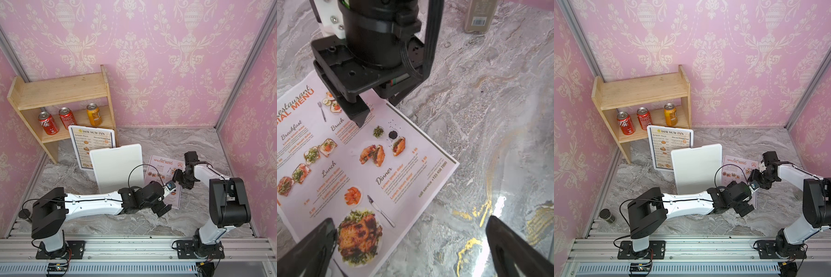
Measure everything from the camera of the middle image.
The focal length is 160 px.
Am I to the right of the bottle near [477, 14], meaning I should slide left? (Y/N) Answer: N
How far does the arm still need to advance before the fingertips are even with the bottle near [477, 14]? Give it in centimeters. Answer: The bottle near [477, 14]: 25.4 centimeters.
